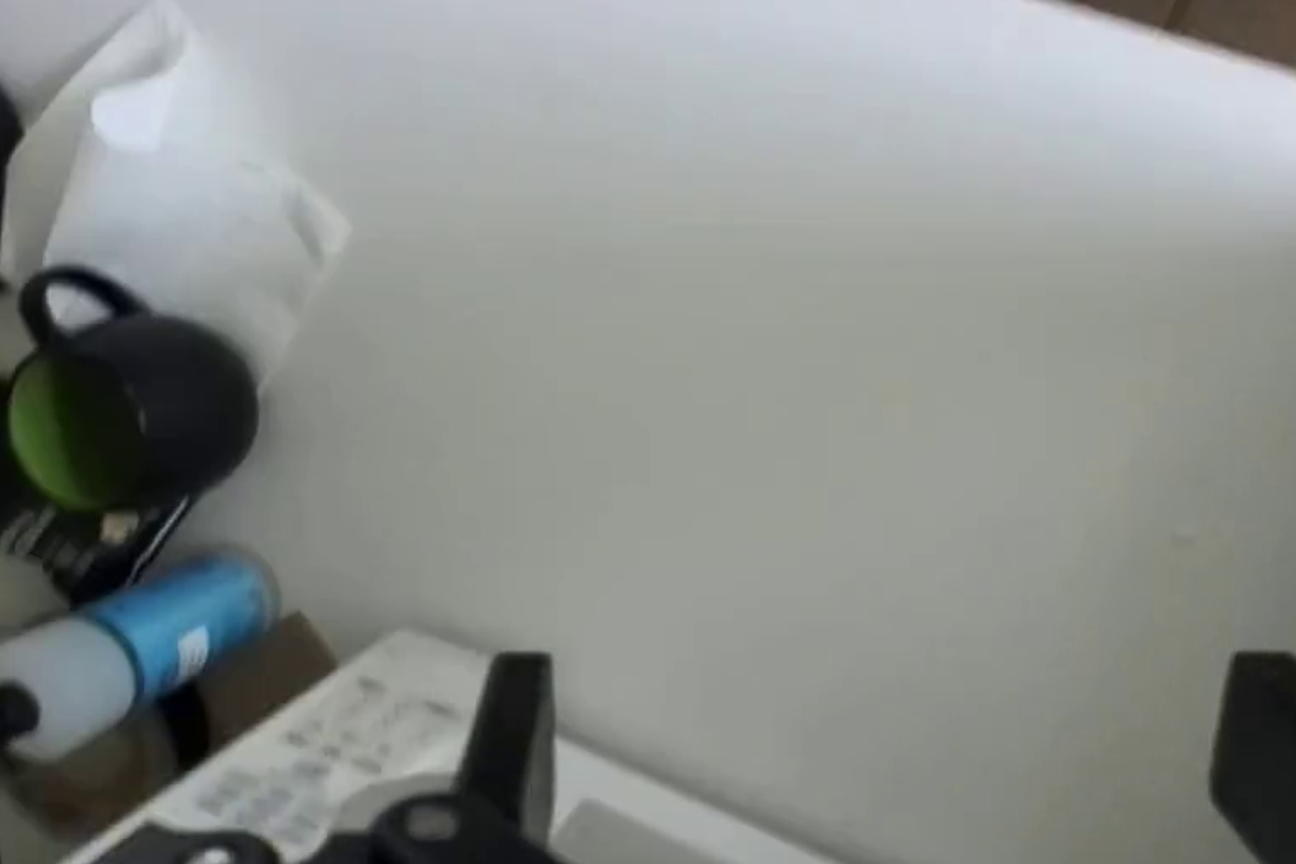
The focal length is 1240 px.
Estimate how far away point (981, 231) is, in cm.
56.9
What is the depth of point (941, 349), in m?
0.592
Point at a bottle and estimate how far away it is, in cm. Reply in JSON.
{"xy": [85, 666], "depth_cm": 63.0}
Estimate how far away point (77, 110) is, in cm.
66.1
